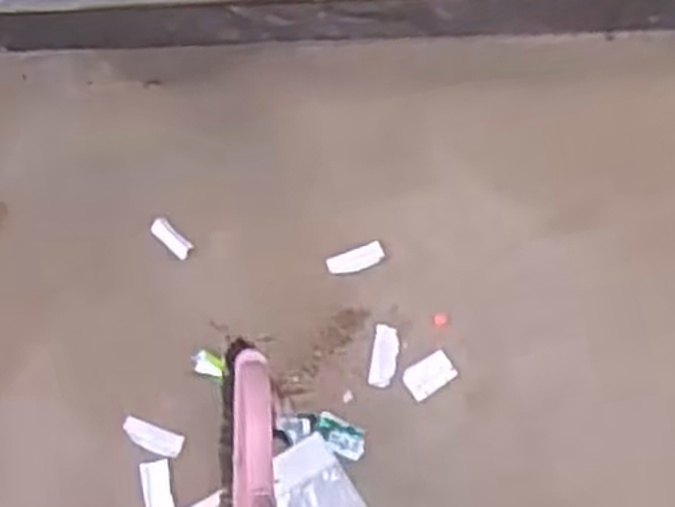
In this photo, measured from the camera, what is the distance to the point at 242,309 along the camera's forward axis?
140.9 cm

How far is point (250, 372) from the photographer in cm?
112.0

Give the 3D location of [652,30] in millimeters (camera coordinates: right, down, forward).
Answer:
(449, -326, 1558)

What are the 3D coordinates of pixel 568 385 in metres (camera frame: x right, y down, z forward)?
(0.295, 0.173, 1.394)

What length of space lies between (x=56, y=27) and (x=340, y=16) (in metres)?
0.439

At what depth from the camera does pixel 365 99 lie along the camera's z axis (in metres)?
1.509

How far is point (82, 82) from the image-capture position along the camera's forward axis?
1.518 metres

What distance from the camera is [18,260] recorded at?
4.661ft

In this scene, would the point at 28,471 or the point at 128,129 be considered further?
the point at 128,129

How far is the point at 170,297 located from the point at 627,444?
625 mm

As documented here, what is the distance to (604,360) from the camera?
1.408 meters

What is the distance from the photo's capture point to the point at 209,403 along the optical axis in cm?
135.2

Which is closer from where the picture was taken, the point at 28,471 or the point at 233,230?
the point at 28,471

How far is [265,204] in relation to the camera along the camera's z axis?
4.753 feet

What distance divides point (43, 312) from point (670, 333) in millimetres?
849

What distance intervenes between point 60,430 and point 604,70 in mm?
923

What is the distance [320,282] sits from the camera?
4.663 ft

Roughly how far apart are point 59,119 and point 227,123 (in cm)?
25.9

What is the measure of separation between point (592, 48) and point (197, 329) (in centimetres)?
70.3

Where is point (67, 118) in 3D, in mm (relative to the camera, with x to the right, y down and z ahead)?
(-411, -206, 1488)
